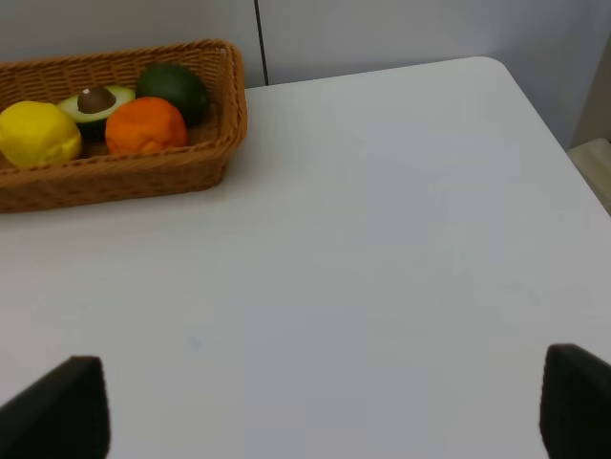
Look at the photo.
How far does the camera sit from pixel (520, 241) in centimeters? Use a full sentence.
Pixel (520, 241) lies at roughly 49.2 cm from the camera.
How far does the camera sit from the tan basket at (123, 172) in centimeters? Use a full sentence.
The tan basket at (123, 172) lies at roughly 48.6 cm from the camera.
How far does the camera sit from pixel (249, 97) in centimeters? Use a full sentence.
Pixel (249, 97) lies at roughly 65.6 cm from the camera.
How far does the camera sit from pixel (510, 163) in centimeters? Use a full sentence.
Pixel (510, 163) lies at roughly 55.9 cm from the camera.
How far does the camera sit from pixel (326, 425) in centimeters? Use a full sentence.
Pixel (326, 425) lies at roughly 39.2 cm from the camera.
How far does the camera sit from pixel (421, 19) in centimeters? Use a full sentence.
Pixel (421, 19) lies at roughly 67.0 cm from the camera.
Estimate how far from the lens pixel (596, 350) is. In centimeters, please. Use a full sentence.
The distance from the camera to pixel (596, 350) comes out to 41.9 cm.
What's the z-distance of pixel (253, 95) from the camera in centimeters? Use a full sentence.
The camera is separated from pixel (253, 95) by 65.8 cm.
